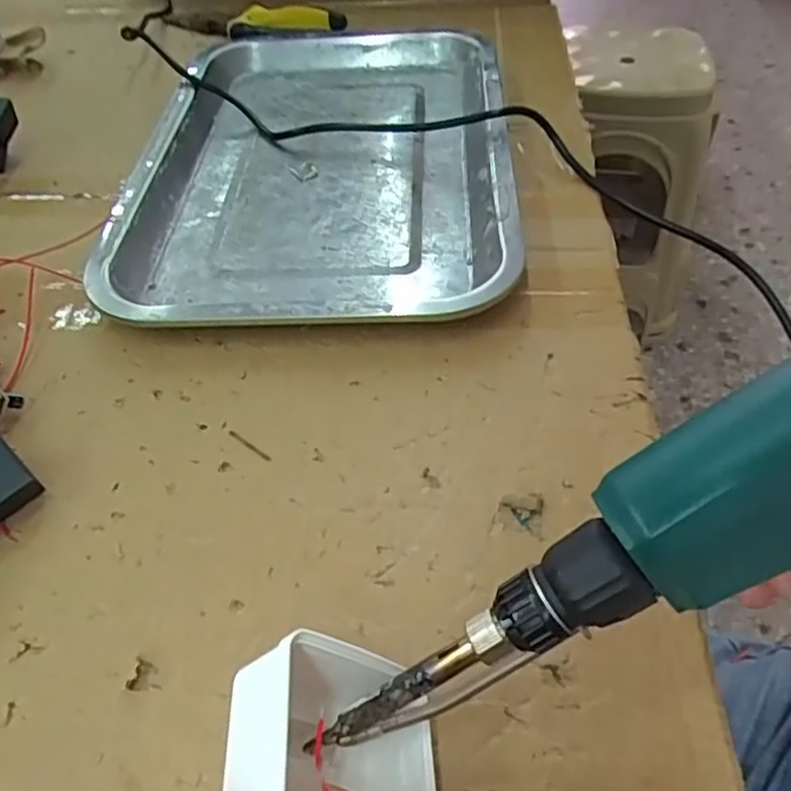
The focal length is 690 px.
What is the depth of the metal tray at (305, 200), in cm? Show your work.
Endpoints: (85, 264), (524, 253)
Real span ≈ 25.8 cm
Span in the image = √((524 - 85)² + (264 - 253)²) = 439 px
Distance from the camera = focal length × real span / span in the image = 690 × 25.8 / 439 = 40.6 cm
